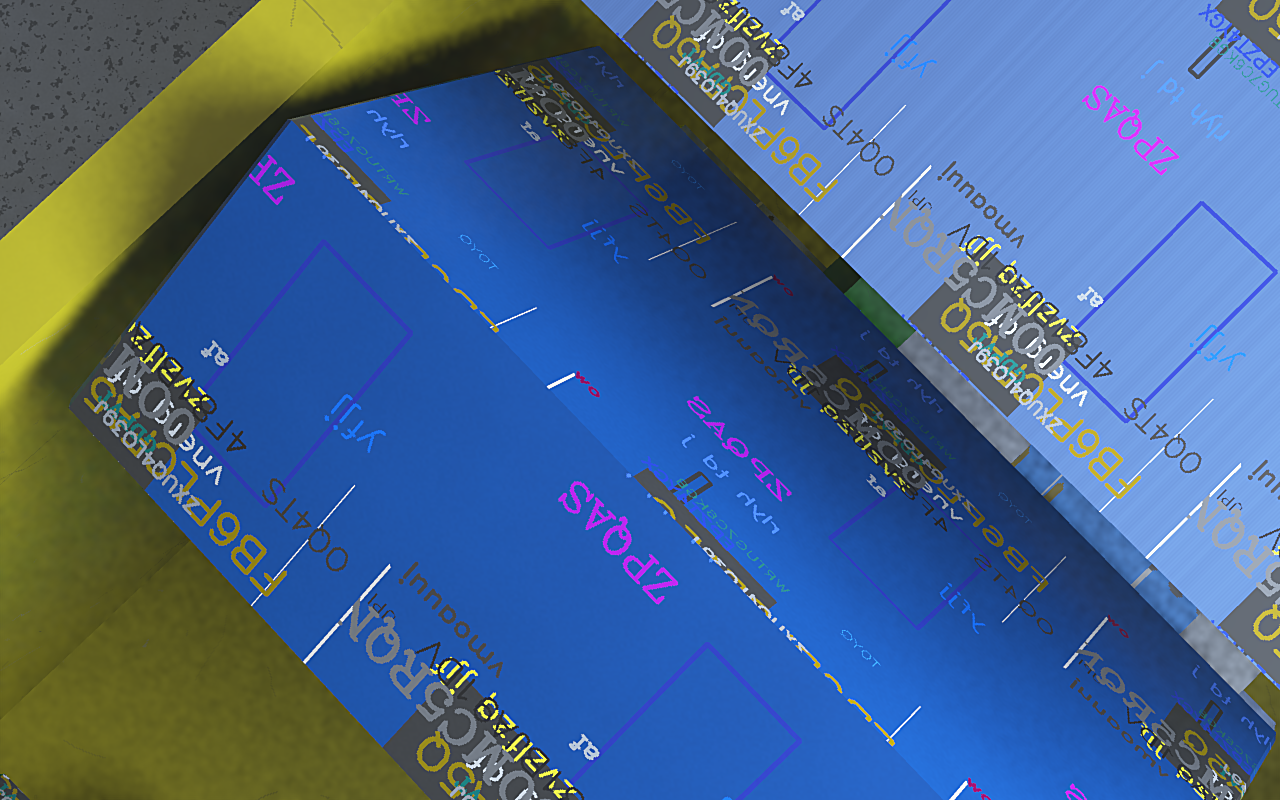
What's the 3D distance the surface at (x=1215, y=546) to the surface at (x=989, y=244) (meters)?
Roughly 0.048 meters in a straight line.
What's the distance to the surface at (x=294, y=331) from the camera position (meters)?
It's roughly 0.378 meters from the lens.
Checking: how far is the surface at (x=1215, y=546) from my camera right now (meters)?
Close to 0.338 meters.
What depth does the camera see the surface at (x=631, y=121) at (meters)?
Approximately 0.448 meters.
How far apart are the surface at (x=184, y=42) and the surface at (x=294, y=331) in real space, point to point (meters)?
0.261 meters
